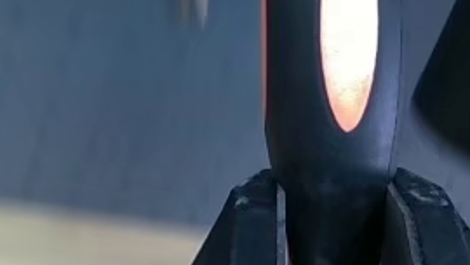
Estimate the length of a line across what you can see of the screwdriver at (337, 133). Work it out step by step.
Actual size: about 2.1 cm
Edges: (265, 133), (394, 133)
Size in pixels = 394 - 265 = 129 px
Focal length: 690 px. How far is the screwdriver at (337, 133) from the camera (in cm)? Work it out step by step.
Distance = focal length * actual size / size in pixels = 690 * 2.1 / 129 = 11.2 cm
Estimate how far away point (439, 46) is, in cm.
24.8
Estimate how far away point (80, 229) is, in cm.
40.2
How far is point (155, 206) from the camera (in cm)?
40.8
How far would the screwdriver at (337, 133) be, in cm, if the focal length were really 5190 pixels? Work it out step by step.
Distance = focal length * actual size / size in pixels = 5190 * 2.1 / 129 = 84.5 cm
